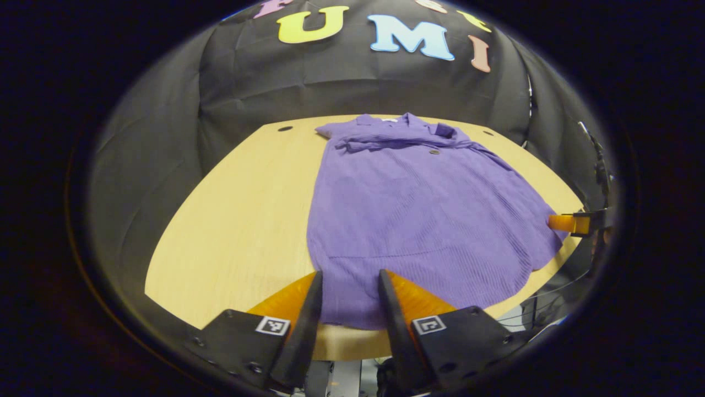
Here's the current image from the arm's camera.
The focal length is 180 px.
| depth to pixel (245, 301) | 5.1 inches |
| viewer distance to pixel (299, 331) | 2.5 inches |
| camera depth of pixel (337, 283) | 5.8 inches |
| range to pixel (326, 313) | 4.8 inches |
| distance from camera to pixel (406, 155) | 13.3 inches |
| pixel (406, 155) / pixel (245, 301) distance | 14.9 inches |
